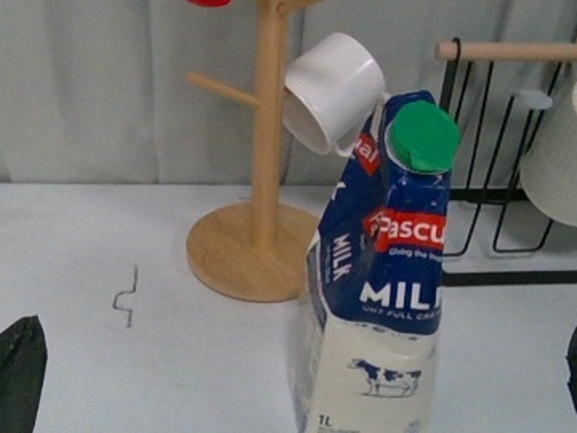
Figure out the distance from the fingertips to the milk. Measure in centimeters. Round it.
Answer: 21 cm
